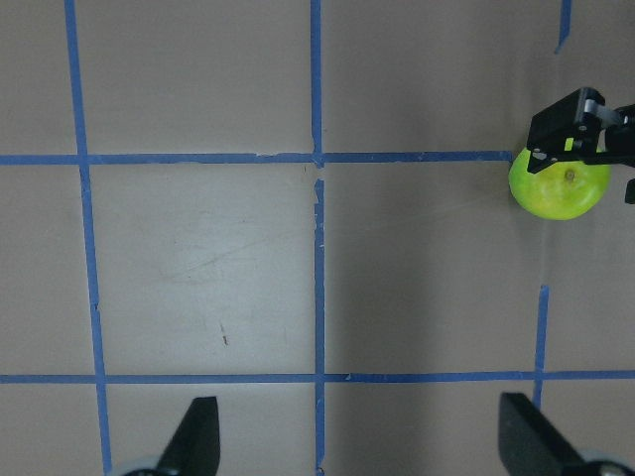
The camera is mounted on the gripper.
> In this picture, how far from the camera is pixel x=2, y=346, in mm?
Around 496 mm.
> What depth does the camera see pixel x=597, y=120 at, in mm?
I'd say 299 mm.
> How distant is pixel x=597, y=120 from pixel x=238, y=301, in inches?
It's about 14.1 in.
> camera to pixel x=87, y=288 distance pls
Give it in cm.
The camera is 48.6 cm from pixel x=87, y=288.
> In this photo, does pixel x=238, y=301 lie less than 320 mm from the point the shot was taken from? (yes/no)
No
